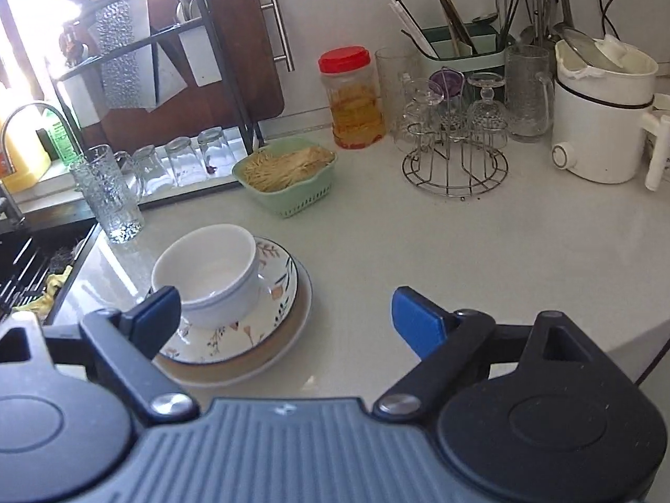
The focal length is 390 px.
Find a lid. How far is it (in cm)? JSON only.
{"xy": [343, 60], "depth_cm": 62.1}
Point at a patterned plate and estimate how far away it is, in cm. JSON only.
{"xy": [191, 344], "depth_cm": 37.6}
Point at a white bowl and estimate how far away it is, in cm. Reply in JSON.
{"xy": [212, 266], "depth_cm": 43.3}
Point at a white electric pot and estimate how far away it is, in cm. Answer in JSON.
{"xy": [599, 134], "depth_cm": 40.1}
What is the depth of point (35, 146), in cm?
89.1
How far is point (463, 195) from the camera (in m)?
0.505
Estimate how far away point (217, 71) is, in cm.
56.7
